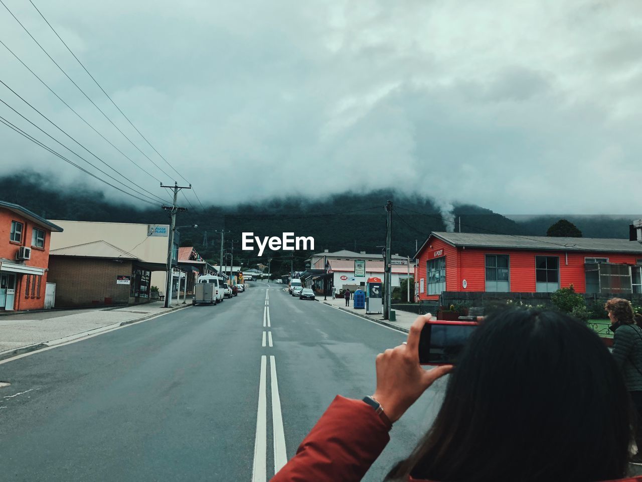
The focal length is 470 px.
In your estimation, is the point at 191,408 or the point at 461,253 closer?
the point at 191,408

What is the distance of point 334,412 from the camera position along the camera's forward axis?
1221 mm

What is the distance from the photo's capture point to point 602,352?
1104 mm

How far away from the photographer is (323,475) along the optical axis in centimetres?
115

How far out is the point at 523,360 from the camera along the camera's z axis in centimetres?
109

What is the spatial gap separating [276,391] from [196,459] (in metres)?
3.43

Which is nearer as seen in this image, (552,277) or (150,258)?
(552,277)

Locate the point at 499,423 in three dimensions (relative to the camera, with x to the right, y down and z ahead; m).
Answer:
(0.41, 0.41, 1.06)

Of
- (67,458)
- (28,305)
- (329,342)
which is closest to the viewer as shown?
(67,458)

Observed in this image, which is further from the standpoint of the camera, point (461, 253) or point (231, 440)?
point (461, 253)

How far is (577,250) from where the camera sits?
3048 centimetres

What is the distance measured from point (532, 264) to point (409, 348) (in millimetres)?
32599

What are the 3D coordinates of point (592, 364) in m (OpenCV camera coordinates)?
(0.64, 0.29, 1.10)

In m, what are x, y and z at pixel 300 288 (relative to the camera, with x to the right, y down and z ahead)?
(-2.94, 6.78, 65.94)

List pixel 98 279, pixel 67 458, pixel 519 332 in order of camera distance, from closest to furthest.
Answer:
pixel 519 332 → pixel 67 458 → pixel 98 279

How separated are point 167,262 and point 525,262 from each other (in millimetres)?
25253

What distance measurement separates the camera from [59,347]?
1316cm

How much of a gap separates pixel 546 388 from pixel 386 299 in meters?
25.0

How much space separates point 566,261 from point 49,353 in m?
29.8

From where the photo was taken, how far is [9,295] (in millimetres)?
26672

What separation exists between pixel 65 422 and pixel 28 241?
1061 inches

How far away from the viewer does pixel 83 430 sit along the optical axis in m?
5.66

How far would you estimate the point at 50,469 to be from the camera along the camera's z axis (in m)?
4.41
